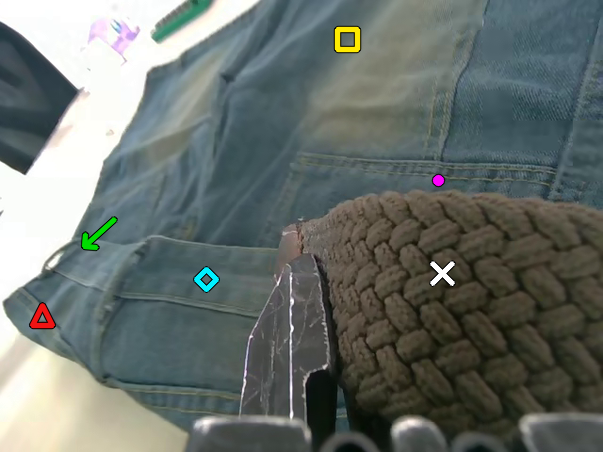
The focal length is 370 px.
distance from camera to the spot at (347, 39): 0.272 meters.
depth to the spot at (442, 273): 0.060 meters.
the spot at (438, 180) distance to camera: 0.177 meters.
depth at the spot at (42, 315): 0.312 meters.
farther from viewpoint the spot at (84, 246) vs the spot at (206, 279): The spot at (84, 246).
